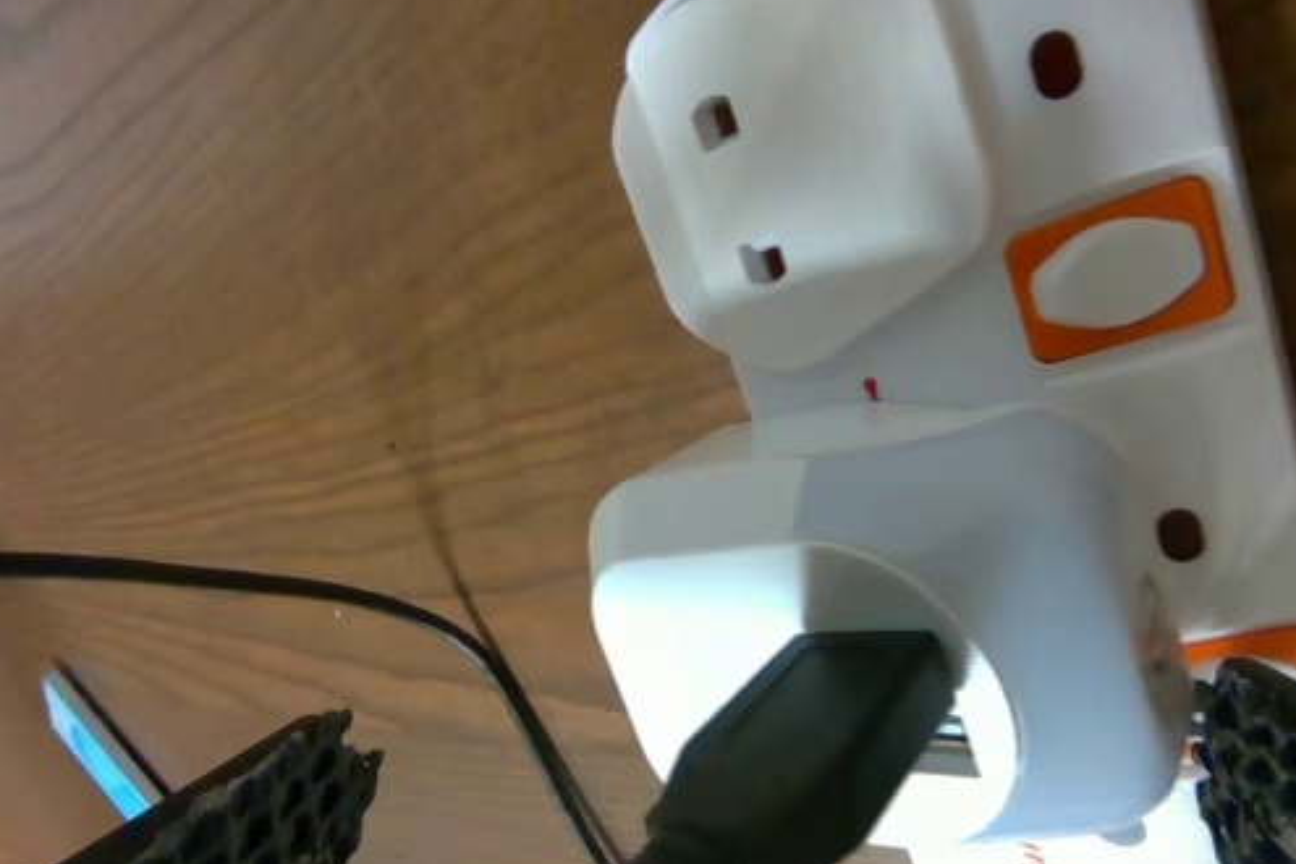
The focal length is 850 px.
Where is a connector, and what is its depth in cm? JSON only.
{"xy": [794, 765], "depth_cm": 6.4}
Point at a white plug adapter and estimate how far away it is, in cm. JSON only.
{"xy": [799, 158], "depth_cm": 10.2}
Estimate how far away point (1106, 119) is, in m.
0.088
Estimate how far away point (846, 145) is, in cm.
9.8
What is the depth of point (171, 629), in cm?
35.8
